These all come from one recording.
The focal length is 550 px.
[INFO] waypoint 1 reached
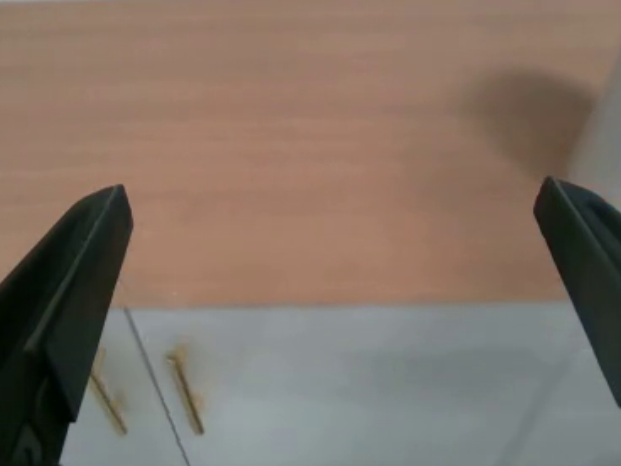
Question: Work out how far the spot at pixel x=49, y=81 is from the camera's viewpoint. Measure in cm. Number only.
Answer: 64.1

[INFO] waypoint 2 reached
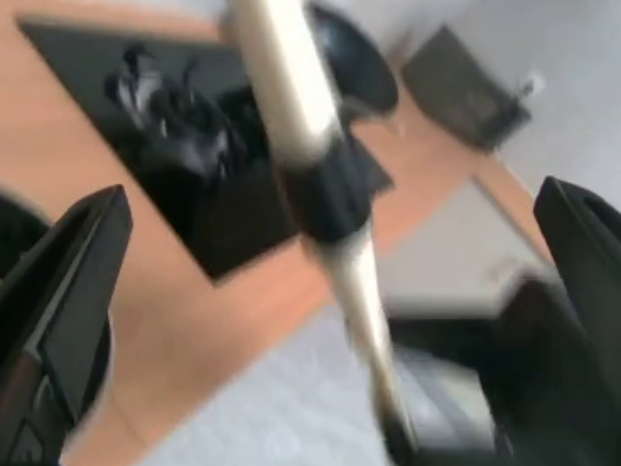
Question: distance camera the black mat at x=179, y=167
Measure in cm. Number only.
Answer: 64.3

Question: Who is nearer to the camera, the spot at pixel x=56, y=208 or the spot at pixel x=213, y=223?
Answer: spot at pixel x=56, y=208

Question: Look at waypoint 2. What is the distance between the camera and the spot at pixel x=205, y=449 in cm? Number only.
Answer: 144.1

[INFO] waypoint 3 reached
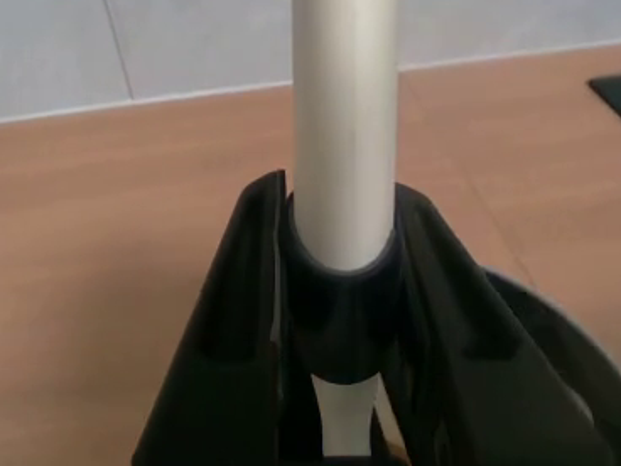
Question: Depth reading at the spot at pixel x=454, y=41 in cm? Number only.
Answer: 65.6

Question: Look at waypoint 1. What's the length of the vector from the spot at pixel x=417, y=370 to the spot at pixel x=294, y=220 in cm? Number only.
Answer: 20.2

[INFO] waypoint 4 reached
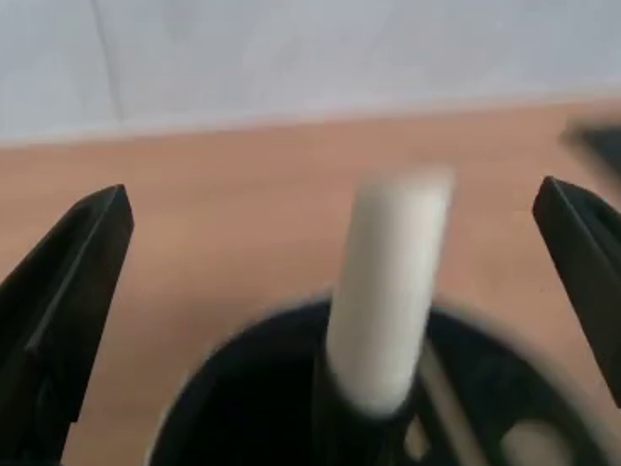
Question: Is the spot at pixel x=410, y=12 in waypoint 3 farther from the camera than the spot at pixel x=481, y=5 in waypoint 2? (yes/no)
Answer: no

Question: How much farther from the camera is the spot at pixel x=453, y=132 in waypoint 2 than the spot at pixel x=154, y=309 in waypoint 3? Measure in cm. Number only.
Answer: 104.9

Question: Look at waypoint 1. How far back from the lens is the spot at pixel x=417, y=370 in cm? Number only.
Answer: 54.6

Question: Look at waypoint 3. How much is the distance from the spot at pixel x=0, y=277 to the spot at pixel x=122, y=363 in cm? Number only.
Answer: 13.8

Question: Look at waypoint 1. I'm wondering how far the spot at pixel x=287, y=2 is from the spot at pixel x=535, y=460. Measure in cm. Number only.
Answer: 75.9

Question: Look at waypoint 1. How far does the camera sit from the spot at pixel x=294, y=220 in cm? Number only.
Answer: 48.0

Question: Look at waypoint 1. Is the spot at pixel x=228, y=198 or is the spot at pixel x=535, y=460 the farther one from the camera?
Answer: spot at pixel x=535, y=460

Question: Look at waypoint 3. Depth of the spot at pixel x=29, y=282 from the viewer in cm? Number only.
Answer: 43.3

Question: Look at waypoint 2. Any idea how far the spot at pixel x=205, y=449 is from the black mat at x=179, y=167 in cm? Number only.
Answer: 103.9

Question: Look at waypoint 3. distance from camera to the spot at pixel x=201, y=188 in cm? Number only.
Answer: 52.6

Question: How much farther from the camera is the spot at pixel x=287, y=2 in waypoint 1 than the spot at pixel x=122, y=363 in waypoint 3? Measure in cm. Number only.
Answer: 42.9

